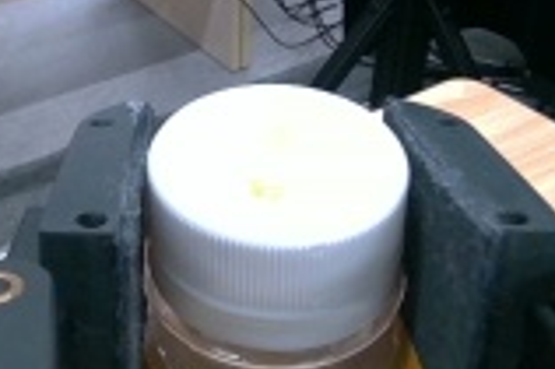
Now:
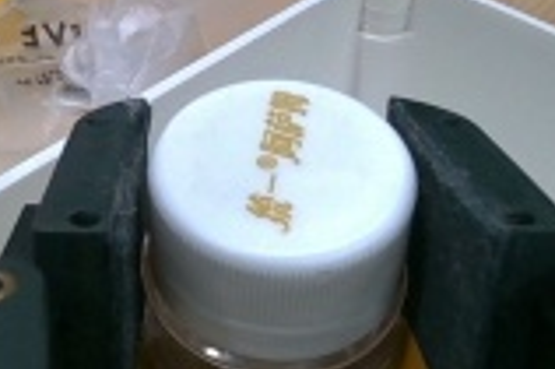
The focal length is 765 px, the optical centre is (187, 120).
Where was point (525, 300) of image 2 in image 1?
on the gripper
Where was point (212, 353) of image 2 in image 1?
moved
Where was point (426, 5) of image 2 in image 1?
out of view
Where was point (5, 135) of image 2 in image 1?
out of view
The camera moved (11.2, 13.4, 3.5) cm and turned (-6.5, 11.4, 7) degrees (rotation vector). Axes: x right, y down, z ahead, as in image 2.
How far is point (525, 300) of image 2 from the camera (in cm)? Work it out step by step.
Same point in image 1: it moves with the camera, so can't triangulate
Depth by eye ≈ 7.1 cm
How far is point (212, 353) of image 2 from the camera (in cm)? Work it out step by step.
Same point in image 1: it moved, so can't triangulate
Depth by eye ≈ 7.7 cm
